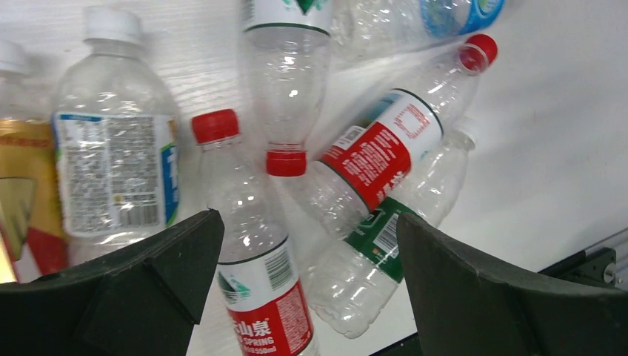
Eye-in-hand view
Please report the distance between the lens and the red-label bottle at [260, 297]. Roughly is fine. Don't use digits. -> twenty-three centimetres
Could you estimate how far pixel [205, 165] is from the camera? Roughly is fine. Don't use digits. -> twenty-two centimetres
